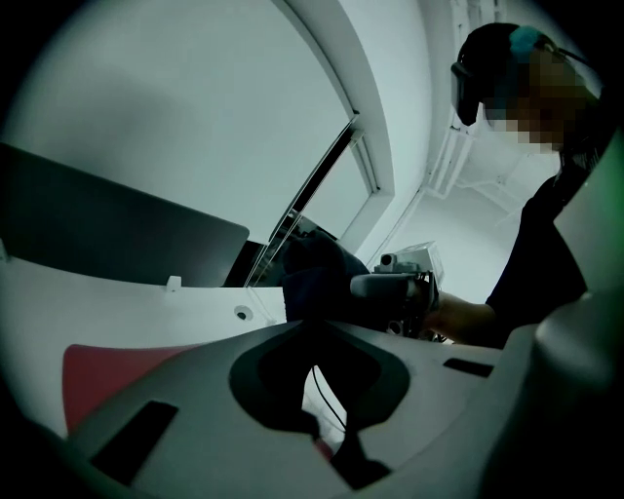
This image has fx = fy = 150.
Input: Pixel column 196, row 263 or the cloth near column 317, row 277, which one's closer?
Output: Of the cloth near column 317, row 277 and pixel column 196, row 263, the shallower in depth is the cloth near column 317, row 277.
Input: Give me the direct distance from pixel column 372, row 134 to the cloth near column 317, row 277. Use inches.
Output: The straight-line distance between pixel column 372, row 134 and the cloth near column 317, row 277 is 38.1 inches.
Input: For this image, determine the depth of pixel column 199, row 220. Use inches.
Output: Relative to the camera, pixel column 199, row 220 sits at a depth of 11.2 inches.
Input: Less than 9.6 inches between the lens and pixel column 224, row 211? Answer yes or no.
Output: No.
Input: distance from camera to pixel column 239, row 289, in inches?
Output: Looking through the camera, pixel column 239, row 289 is about 20.4 inches away.
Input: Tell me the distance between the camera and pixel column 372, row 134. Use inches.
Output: The distance between the camera and pixel column 372, row 134 comes out to 27.6 inches.
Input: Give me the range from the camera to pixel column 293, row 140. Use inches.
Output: From where the picture was taken, pixel column 293, row 140 is about 20.0 inches away.
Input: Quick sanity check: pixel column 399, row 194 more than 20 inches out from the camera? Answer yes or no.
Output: Yes.
